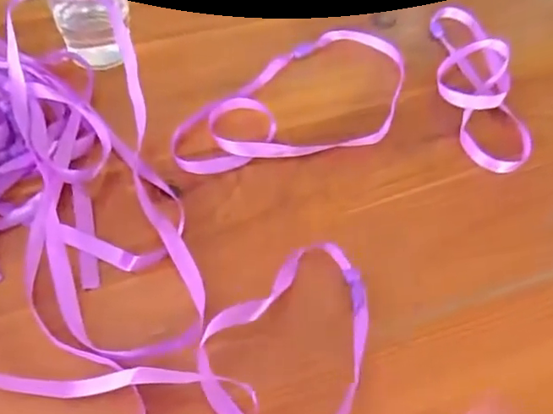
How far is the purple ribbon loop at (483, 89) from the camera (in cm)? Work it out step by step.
Edge pixels: (457, 7), (498, 173)
Actual size: about 12.6 cm
Size in pixels = sqrt((498 - 457)^2 + (173 - 7)^2) = 171 px
Focal length: about 550 px
Depth = focal length * actual size / size in pixels = 550 * 12.6 / 171 = 40.5 cm
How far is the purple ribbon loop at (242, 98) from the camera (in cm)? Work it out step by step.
Edge pixels: (175, 130), (403, 86)
Actual size: about 16.1 cm
Size in pixels = sqrt((403 - 175)^2 + (130 - 86)^2) = 232 px
Depth = focal length * actual size / size in pixels = 550 * 16.1 / 232 = 38.2 cm
